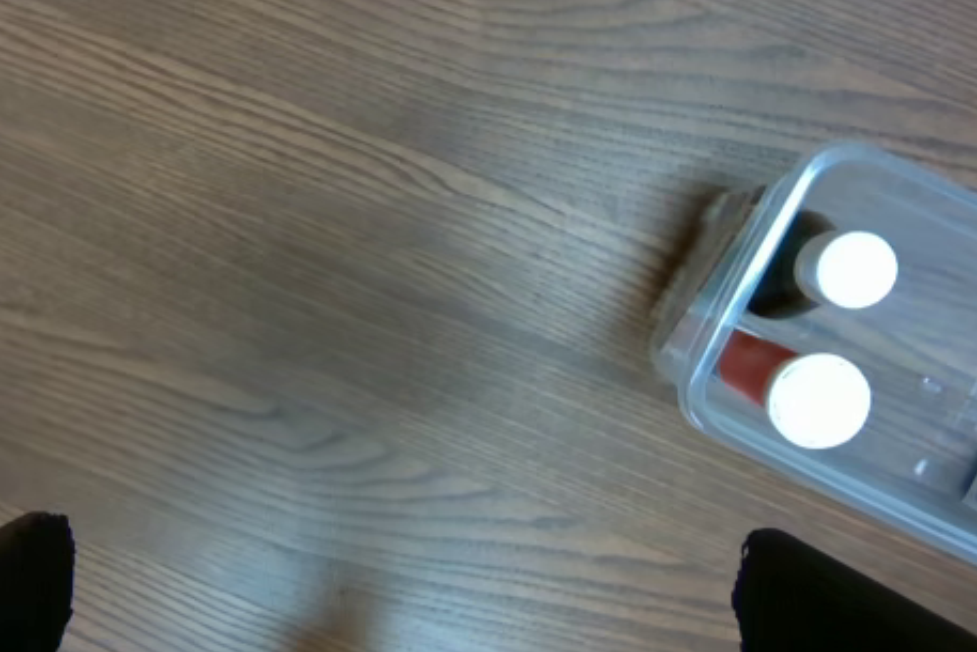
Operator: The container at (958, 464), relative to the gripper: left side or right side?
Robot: Right.
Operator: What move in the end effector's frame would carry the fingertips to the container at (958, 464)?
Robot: Right 0.310 m; down 0.175 m; forward 0.235 m.
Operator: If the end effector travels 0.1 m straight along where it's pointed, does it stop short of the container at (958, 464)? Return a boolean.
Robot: True
